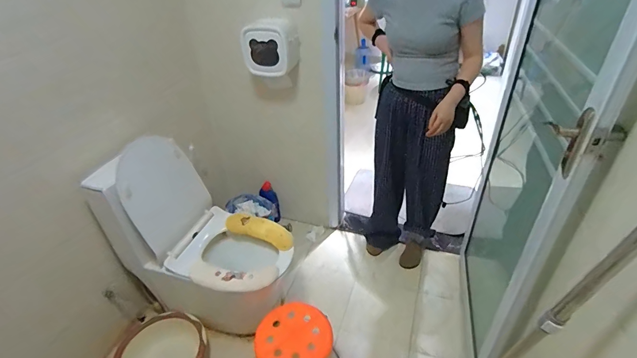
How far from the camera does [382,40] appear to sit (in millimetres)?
1428

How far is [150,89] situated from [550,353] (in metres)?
1.73

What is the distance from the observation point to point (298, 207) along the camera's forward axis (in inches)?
79.18

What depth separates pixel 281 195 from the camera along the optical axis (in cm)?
196.9

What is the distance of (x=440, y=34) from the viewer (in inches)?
47.52

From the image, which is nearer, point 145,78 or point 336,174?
point 145,78

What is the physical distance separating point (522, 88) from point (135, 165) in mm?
1518

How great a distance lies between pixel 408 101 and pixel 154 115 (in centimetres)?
113.2

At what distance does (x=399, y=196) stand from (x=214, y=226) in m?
0.91

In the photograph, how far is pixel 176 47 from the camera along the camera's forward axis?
1541 millimetres

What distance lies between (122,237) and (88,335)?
400 millimetres

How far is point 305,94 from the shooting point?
178.3 centimetres

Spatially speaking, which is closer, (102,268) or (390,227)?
(102,268)

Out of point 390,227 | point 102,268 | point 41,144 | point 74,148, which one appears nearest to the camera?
point 41,144

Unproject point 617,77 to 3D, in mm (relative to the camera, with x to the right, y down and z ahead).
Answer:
(530, -180, 612)

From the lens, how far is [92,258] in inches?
54.26

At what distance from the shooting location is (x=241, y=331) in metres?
1.51

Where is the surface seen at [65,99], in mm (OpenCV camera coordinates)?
(-859, -271, 1174)

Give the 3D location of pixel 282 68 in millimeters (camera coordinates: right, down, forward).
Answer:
(-153, -465, 1453)

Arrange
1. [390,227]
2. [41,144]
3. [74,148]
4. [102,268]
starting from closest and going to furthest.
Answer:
[41,144], [74,148], [102,268], [390,227]

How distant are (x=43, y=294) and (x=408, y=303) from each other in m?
1.47

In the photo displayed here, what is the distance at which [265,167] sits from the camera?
192.3cm

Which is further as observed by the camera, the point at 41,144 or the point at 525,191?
the point at 525,191
